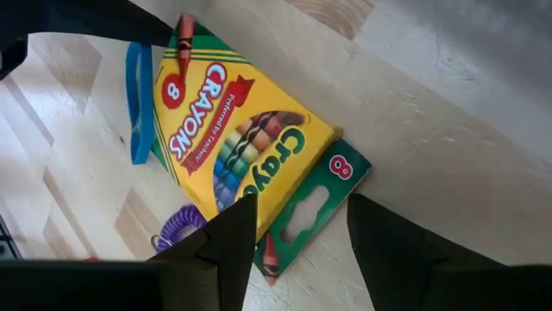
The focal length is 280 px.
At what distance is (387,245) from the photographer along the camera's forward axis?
0.07 metres

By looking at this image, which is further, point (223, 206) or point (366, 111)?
point (223, 206)

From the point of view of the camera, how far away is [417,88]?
3.83 inches

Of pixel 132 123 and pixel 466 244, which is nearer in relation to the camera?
pixel 466 244

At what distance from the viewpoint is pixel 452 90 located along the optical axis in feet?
0.30

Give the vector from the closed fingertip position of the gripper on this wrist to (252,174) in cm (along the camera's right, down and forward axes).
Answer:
(-2.1, -1.1, 1.1)

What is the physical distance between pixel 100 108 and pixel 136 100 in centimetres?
5.1

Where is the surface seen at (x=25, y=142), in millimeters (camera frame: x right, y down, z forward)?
(-235, -12, 261)

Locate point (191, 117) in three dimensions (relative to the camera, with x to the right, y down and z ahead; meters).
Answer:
(-0.041, -0.018, 0.136)

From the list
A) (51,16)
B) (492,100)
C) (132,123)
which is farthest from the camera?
(132,123)

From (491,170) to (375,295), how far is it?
0.05m

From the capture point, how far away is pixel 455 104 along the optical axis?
9.2cm

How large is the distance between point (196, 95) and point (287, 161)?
5.7 centimetres

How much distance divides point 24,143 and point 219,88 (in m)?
0.25

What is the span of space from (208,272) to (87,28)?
0.14 metres

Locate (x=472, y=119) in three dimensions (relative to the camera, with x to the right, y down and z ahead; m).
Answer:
(0.064, -0.012, 0.090)

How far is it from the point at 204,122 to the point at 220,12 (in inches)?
2.17

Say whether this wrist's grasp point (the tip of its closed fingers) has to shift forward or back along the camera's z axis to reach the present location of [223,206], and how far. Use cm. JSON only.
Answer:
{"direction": "forward", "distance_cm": 2.0}

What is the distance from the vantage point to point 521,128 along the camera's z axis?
3.32 inches

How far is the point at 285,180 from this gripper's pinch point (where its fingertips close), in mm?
12

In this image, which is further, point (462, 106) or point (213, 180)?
point (213, 180)

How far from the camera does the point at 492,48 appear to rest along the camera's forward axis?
0.09 metres

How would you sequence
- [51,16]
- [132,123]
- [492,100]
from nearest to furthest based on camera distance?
[492,100]
[51,16]
[132,123]

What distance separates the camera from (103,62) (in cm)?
18.9

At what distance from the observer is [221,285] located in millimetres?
62

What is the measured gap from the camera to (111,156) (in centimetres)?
19.2

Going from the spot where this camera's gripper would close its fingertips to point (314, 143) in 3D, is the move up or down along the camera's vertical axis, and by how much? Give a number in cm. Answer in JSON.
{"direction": "up", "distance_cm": 2.3}
